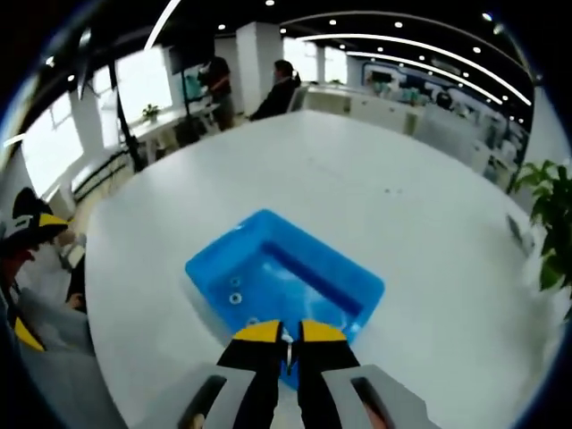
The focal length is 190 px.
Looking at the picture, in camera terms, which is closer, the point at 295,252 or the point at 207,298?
the point at 207,298

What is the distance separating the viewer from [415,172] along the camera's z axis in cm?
41.7

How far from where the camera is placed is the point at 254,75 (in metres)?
2.67

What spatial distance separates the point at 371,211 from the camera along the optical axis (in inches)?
12.14

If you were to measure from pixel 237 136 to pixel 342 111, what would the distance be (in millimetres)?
3360

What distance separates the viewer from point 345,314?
188mm

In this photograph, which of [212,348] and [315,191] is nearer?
[212,348]

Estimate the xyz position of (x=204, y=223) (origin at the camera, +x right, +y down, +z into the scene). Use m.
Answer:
(-0.143, -0.008, 0.301)

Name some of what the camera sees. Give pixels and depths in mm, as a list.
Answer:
- blue container (294,268): 230 mm
- washers (234,284): 219 mm

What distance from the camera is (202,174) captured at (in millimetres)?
430

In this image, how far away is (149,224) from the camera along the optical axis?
1.006 ft

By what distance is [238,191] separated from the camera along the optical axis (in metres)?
0.36

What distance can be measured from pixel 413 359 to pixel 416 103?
536.3 cm

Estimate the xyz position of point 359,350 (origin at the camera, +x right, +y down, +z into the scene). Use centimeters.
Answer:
(7.4, 12.8, 15.8)

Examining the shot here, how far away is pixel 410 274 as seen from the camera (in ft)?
0.71

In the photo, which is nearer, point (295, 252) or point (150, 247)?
point (295, 252)

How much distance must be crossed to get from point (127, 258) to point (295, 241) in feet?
0.99

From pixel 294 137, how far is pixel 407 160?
37.8 centimetres
